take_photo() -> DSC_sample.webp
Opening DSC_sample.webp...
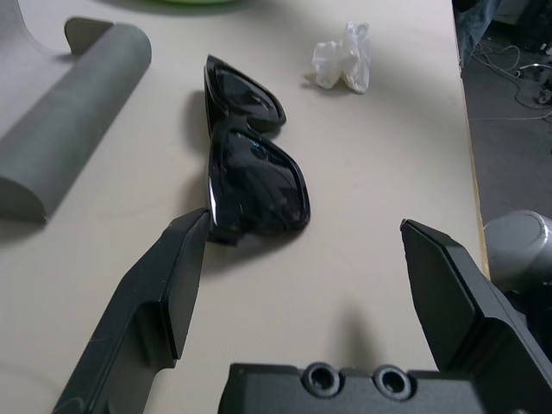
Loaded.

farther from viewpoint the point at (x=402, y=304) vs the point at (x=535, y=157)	The point at (x=535, y=157)
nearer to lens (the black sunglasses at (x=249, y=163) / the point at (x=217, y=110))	The black sunglasses at (x=249, y=163)
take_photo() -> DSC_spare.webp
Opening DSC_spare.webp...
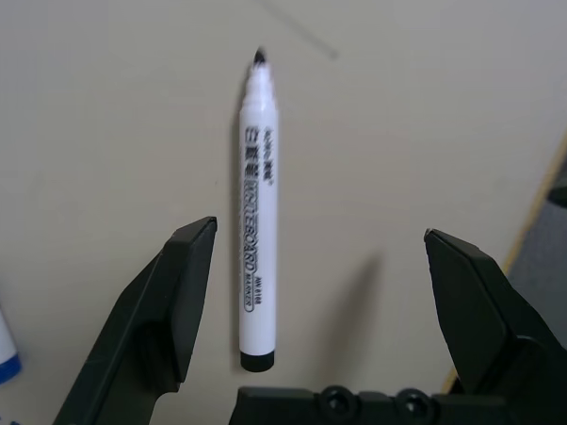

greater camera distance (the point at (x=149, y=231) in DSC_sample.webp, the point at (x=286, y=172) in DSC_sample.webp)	The point at (x=286, y=172) in DSC_sample.webp
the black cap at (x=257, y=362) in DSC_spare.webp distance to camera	157 mm
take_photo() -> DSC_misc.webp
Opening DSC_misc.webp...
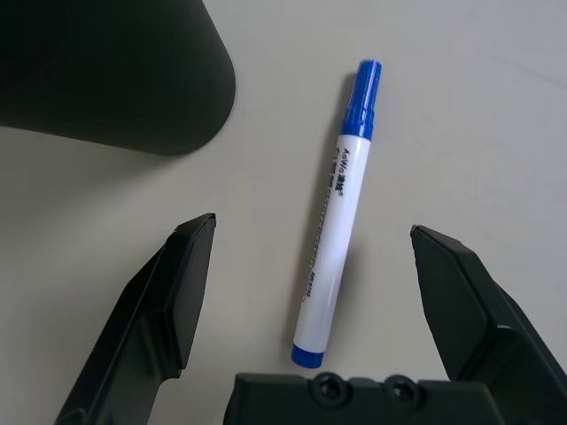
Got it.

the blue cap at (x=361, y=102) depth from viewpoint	144 mm
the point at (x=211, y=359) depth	162 mm
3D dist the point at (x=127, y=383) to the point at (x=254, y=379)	28 mm
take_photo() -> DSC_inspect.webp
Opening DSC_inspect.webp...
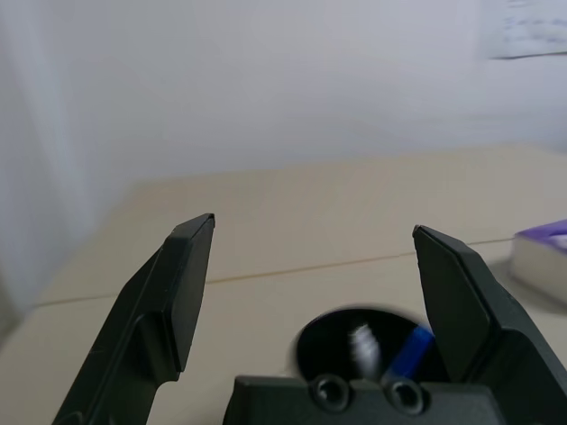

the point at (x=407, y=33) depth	923 mm
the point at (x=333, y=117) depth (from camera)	969 mm
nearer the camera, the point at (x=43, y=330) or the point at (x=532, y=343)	The point at (x=532, y=343)
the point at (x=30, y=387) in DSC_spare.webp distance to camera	155 mm
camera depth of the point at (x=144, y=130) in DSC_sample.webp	199 mm
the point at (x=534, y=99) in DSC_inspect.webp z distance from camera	1036 mm
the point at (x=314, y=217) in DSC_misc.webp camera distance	154 mm
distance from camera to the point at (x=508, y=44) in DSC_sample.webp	2472 mm
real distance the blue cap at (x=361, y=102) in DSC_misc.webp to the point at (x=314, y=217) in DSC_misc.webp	52 mm
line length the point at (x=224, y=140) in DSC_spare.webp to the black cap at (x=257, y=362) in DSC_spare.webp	93 mm
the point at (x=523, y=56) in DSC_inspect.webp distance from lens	990 mm
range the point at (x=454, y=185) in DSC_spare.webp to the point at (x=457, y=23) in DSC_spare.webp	64 mm
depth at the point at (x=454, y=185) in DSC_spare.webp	156 mm
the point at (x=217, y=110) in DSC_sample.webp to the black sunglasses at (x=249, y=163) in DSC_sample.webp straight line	53 mm
